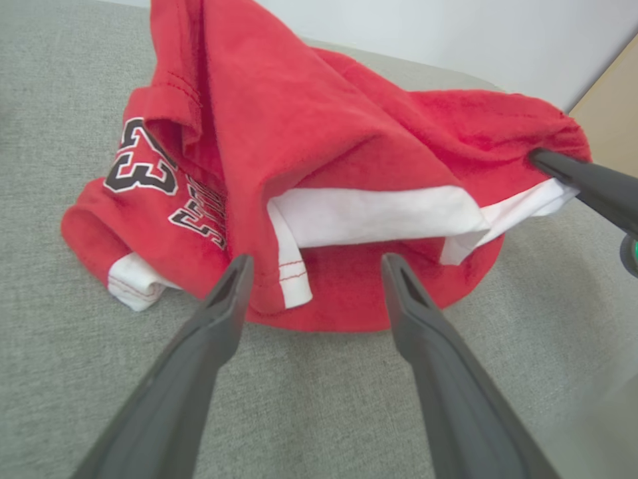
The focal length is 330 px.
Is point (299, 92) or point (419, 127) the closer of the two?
point (299, 92)

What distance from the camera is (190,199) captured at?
124 mm

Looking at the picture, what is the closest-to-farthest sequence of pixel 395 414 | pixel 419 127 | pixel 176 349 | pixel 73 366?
1. pixel 176 349
2. pixel 73 366
3. pixel 395 414
4. pixel 419 127

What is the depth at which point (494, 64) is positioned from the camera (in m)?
0.723

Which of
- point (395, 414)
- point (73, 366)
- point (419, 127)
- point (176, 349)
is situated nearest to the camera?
point (176, 349)

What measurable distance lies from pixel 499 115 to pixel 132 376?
0.734 ft

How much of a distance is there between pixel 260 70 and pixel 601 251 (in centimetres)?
35.8

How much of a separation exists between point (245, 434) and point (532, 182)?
7.83 inches

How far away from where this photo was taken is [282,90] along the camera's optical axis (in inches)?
4.41

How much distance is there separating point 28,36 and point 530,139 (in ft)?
1.078

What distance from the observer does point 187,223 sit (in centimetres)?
11.8

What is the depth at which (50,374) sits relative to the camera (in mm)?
105

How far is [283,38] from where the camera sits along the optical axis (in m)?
0.124

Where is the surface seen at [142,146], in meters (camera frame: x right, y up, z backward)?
(-0.067, 0.035, -0.122)

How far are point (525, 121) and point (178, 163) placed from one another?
0.186 m

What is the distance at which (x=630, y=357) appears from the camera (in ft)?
0.788

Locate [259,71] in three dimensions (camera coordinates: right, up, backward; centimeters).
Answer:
(-2.1, 6.0, -11.6)

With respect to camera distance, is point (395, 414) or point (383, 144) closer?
point (383, 144)

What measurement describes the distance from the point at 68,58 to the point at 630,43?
1.196 metres

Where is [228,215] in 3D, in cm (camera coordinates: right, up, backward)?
(-3.3, 0.9, -11.9)

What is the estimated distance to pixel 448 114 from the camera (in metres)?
0.187

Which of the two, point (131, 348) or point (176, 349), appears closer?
point (176, 349)

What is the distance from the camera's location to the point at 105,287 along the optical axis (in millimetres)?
128
